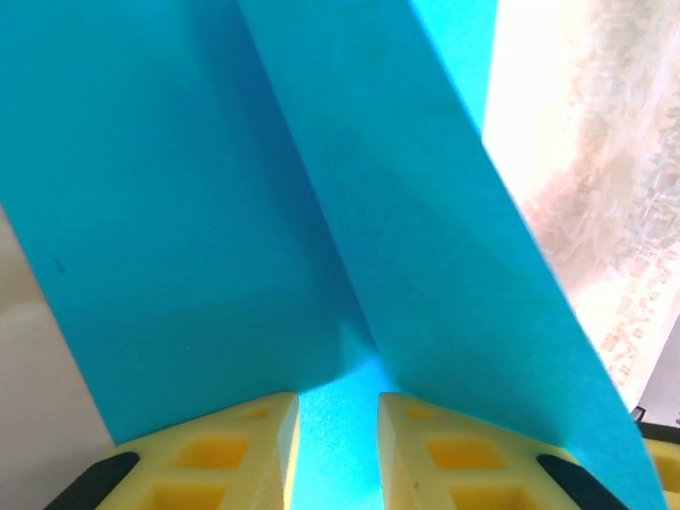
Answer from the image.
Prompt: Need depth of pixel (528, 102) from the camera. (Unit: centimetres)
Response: 11 centimetres

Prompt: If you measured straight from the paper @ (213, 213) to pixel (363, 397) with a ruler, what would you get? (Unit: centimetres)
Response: 7 centimetres

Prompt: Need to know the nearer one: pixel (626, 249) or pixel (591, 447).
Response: Pixel (591, 447)

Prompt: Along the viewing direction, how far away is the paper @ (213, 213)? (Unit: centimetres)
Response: 7 centimetres

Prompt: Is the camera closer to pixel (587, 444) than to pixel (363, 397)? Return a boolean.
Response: True

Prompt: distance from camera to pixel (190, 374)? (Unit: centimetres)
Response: 7 centimetres

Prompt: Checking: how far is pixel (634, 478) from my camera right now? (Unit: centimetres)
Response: 7 centimetres

